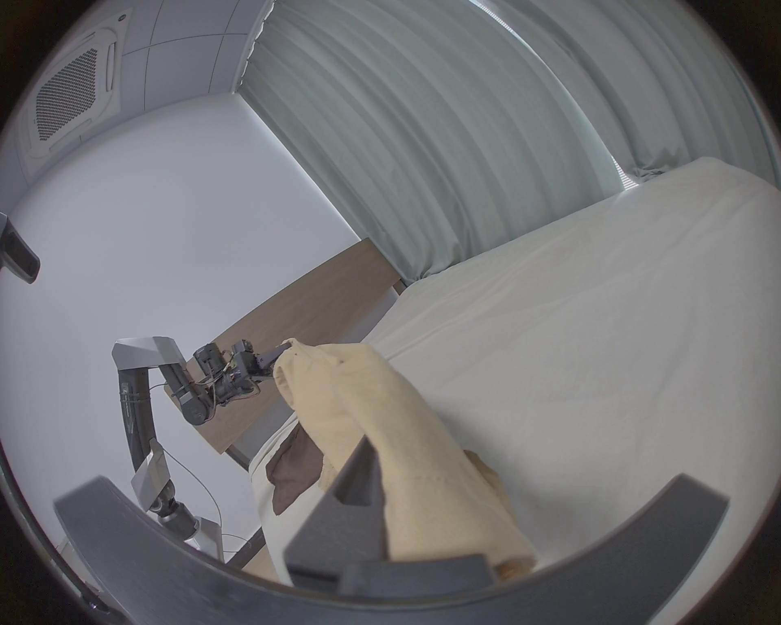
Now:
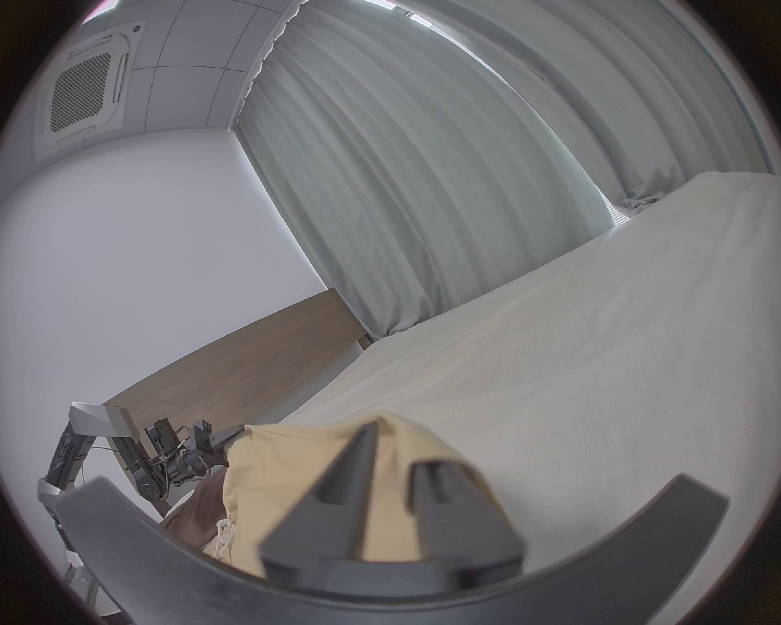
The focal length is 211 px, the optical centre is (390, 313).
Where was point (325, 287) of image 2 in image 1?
[358, 238]
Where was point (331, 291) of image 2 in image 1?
[366, 241]
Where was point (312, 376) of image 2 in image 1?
[360, 318]
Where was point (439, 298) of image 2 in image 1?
[469, 243]
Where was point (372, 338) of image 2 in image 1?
[407, 282]
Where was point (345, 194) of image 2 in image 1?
[377, 148]
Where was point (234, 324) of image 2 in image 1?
[284, 280]
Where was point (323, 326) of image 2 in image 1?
[364, 273]
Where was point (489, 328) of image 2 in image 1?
[524, 267]
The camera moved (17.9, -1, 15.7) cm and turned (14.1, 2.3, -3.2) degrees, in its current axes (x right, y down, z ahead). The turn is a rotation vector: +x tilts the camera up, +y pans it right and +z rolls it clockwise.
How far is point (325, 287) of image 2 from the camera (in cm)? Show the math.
Same point in image 1: (358, 238)
Lens distortion: small
With the camera's turn undone = (358, 238) rotated by (-14.1, -2.3, 3.2) degrees = (354, 291)
Shift in x = 354 - 325 = 29 px
Pixels from centre = 354 - 390 = -36 px
Depth = (focal length · move right - pixels from centre · move ahead) / shift = (211 · 17.9 - (-36) · 15.7) / 29 = (3776.9 - (-565.2)) / 29 = 4342.1 / 29 = 149.7 cm
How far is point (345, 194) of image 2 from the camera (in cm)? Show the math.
Same point in image 1: (377, 148)
Lens distortion: too large to triangulate
Depth by eye ≈ 109.9 cm
